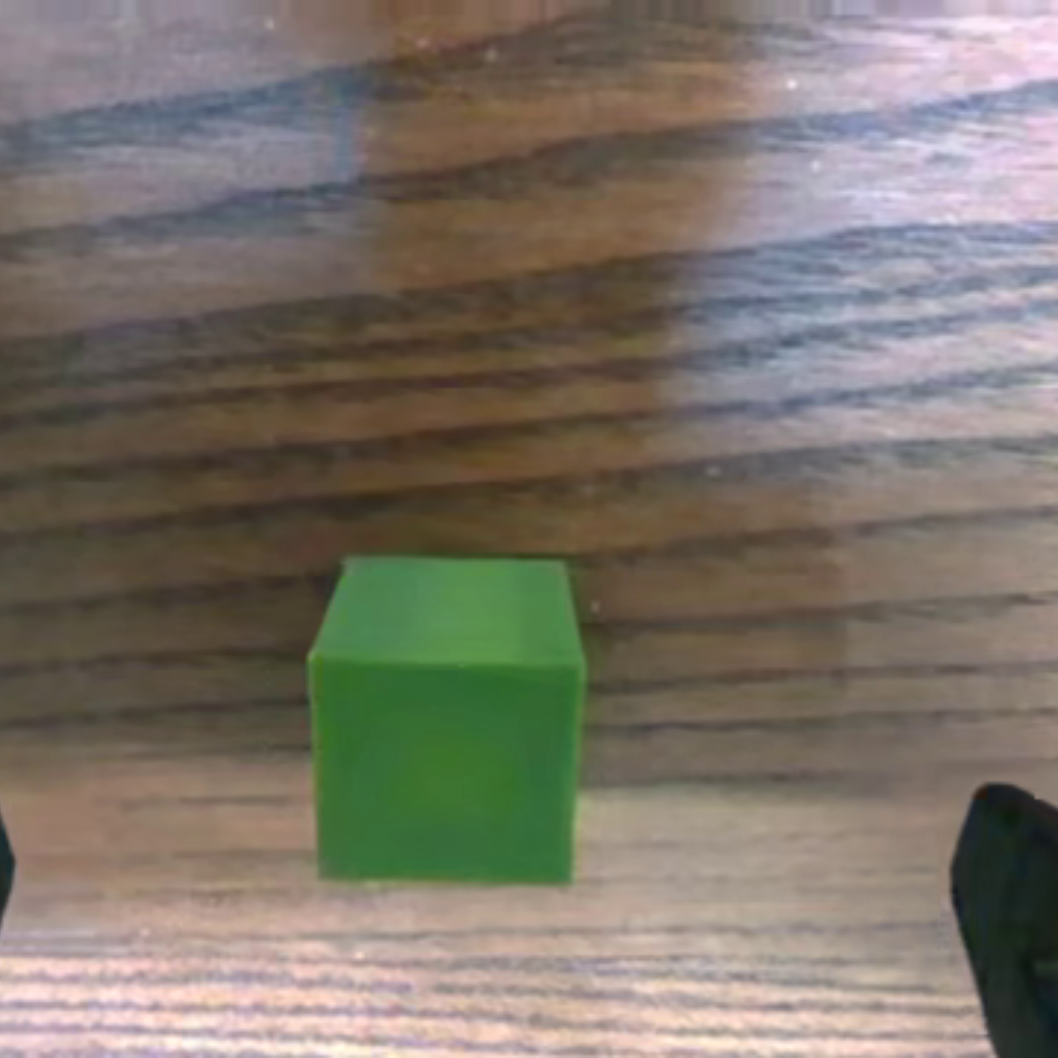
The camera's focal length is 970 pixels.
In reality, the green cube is 25 mm wide.
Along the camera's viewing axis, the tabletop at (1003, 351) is 105 mm out.
